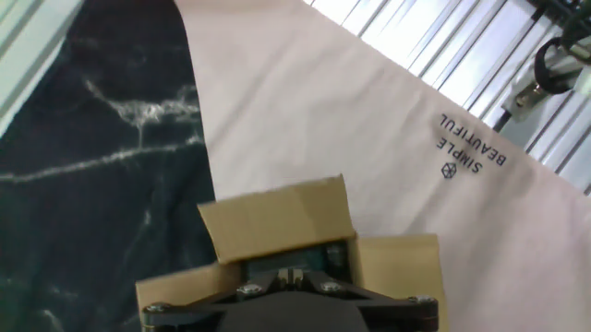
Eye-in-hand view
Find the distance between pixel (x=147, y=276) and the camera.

~45.5 centimeters

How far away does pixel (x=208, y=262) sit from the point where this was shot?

~45.5 centimeters

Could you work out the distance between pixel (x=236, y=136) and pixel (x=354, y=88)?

~13.8 centimeters

